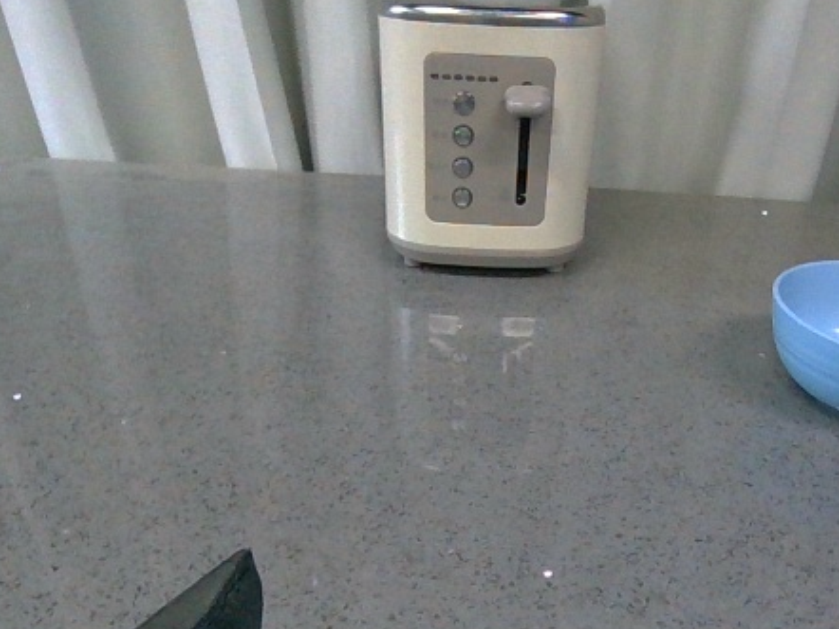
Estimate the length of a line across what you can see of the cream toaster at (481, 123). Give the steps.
Physical size: about 14.3 cm
Edge pixels: (383, 121), (592, 126)
Size in the image = sqrt((592 - 383)^2 + (126 - 121)^2) = 209 px
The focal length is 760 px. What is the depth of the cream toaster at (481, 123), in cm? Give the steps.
Distance = focal length * physical size / size in the image = 760 * 14.3 / 209 = 52.0 cm
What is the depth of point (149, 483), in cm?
34.9
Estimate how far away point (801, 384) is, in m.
0.425
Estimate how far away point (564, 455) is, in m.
0.383
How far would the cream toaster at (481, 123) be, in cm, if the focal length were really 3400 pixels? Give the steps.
Distance = focal length * physical size / size in the image = 3400 * 14.3 / 209 = 232.6 cm
